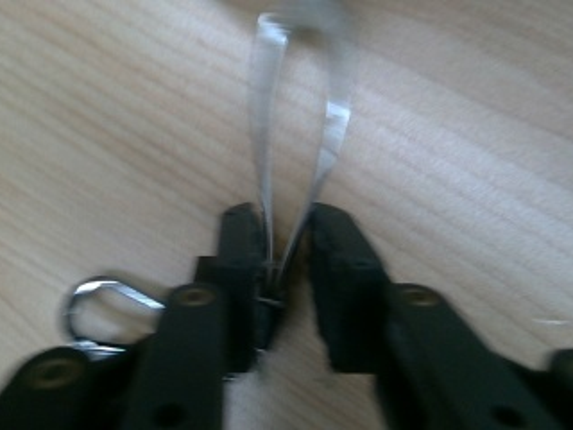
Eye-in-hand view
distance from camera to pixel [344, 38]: 4.2 inches
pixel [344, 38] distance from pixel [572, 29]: 2.2 inches
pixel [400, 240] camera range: 4.3 inches
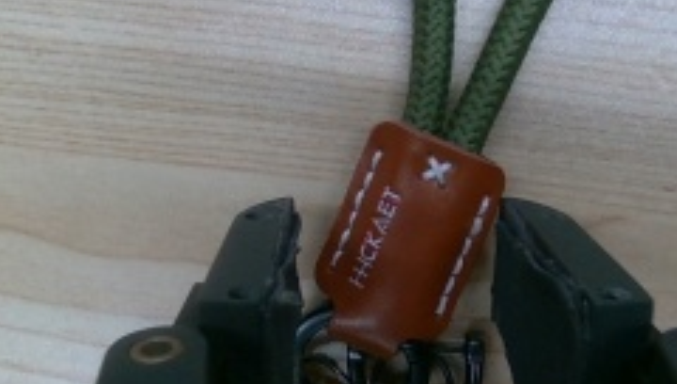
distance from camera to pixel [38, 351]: 5.0 inches
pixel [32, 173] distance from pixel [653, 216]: 4.6 inches
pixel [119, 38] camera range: 4.5 inches
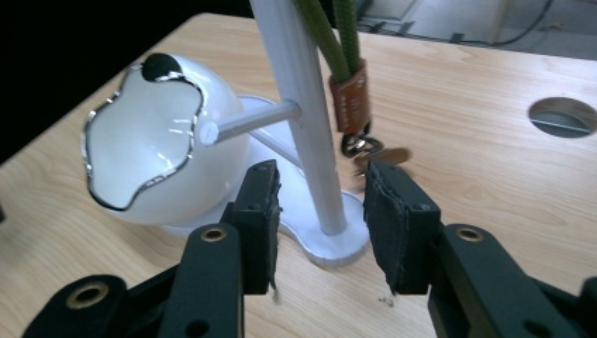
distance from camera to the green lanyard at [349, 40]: 4.6 inches
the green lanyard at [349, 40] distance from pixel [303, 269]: 6.6 inches
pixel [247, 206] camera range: 2.9 inches
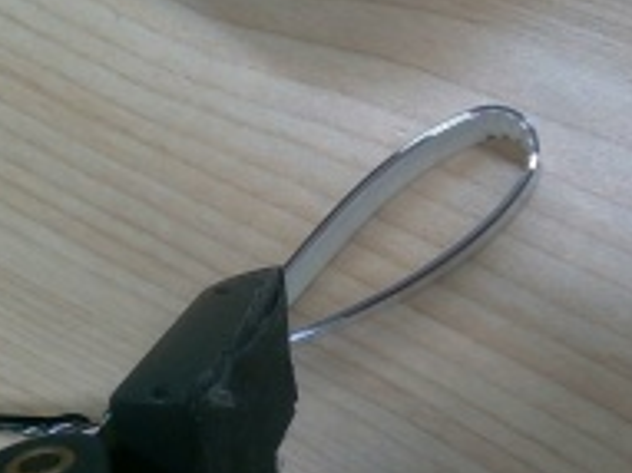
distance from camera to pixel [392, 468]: 5.3 inches
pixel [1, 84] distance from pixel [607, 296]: 5.2 inches
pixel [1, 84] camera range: 6.6 inches
